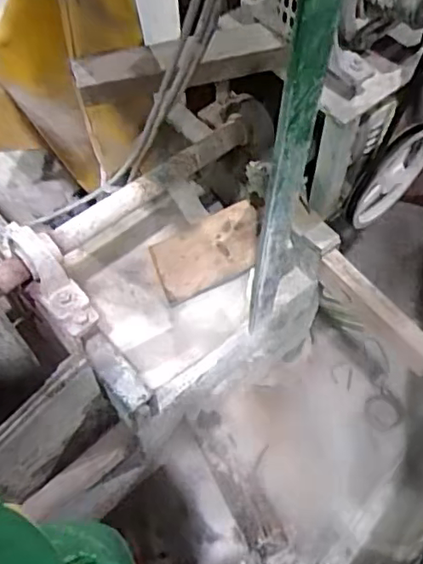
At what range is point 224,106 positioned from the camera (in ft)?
3.417

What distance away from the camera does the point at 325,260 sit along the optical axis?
1029 mm

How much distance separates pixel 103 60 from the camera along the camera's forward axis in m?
0.882

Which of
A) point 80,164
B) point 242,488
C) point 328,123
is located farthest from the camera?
point 80,164

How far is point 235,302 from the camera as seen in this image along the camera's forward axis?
1.041 m

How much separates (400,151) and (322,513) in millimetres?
802

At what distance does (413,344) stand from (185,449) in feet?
1.907

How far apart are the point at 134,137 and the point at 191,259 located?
233 millimetres

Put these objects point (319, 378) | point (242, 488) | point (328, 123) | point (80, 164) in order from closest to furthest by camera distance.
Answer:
point (328, 123)
point (242, 488)
point (80, 164)
point (319, 378)

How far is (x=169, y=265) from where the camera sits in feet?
3.511

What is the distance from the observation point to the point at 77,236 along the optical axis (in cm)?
86.7

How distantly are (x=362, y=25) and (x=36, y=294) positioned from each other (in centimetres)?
59.6

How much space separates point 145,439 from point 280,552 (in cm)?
28.3

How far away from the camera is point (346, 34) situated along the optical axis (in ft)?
2.658

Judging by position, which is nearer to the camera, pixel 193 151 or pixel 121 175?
pixel 193 151

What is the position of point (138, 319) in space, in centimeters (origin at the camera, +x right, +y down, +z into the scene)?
(-12.6, 6.6, 102.3)

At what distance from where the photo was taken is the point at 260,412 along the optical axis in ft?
4.540

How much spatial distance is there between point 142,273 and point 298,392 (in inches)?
21.59

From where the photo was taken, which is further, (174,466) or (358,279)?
(174,466)

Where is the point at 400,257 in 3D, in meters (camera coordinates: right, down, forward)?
(0.549, -0.070, 1.667)

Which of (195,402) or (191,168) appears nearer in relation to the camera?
(191,168)

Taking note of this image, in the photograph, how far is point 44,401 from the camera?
0.786m

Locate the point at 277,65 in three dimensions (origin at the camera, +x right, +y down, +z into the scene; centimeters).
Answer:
(10.0, -32.9, 88.4)
